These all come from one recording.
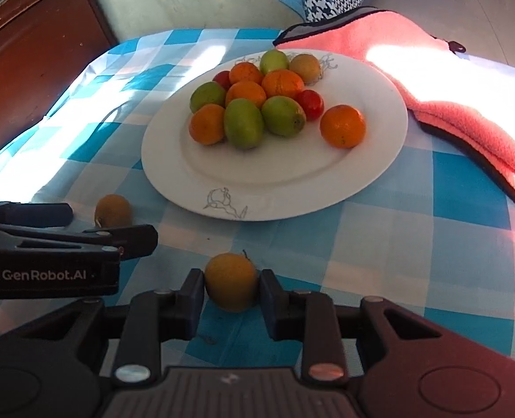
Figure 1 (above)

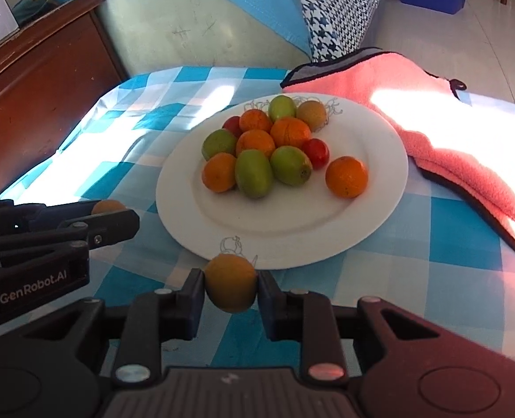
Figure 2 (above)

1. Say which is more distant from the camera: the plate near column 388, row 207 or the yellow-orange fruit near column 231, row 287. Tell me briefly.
Farther: the plate
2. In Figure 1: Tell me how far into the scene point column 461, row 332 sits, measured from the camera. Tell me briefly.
Point column 461, row 332 sits about 13.7 cm away.
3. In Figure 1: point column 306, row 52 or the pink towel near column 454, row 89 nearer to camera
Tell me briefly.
The pink towel near column 454, row 89 is closest.
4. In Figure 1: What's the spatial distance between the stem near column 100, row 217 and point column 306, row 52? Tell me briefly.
The distance is about 23.8 cm.
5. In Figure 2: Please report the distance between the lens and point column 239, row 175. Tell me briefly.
Around 23.8 cm.
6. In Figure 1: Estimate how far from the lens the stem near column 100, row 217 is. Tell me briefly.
Looks like 20.4 cm.
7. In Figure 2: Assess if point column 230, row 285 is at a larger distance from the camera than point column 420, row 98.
no
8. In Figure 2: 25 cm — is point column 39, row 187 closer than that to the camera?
no
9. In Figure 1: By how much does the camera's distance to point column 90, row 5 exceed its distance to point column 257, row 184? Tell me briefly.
Point column 90, row 5 is 19.3 cm farther back.
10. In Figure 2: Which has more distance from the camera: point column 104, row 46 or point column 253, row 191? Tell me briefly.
The farther one is point column 104, row 46.
